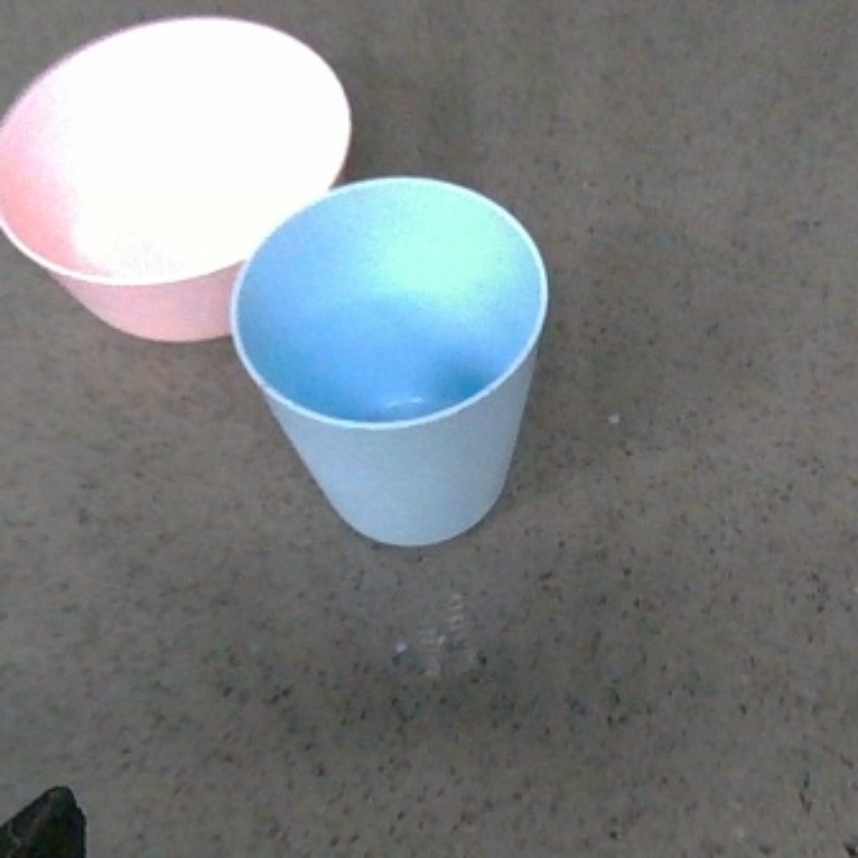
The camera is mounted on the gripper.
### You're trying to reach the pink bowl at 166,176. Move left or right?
left

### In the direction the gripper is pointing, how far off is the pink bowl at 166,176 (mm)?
roughly 327mm

